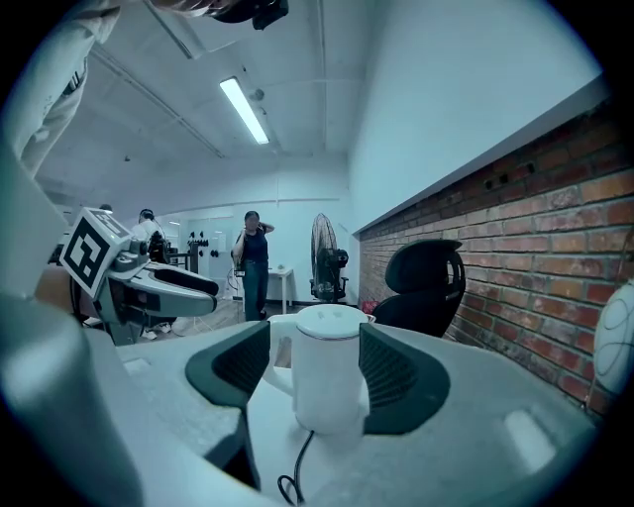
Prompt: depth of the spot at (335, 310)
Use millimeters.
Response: 284

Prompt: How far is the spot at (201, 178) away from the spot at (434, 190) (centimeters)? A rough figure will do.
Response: 455

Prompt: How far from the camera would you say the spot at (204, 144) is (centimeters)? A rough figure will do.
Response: 233

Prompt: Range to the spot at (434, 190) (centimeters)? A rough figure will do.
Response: 63

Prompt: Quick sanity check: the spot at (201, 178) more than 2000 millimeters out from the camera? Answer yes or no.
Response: yes

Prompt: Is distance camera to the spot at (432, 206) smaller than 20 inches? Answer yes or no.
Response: no

